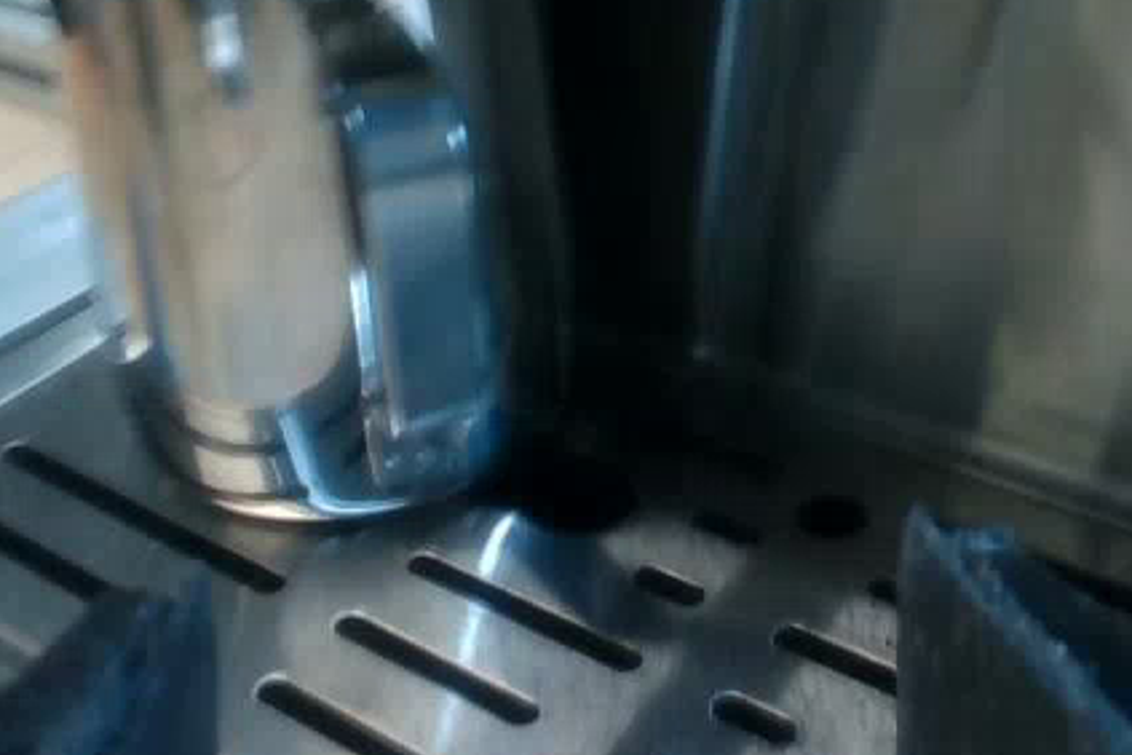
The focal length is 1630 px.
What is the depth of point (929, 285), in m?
0.27
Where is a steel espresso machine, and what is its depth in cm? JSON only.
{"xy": [651, 424], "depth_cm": 27.9}
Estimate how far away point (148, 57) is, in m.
0.22
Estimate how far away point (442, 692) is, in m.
0.23
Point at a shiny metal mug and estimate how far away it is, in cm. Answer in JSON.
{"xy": [306, 81], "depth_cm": 22.4}
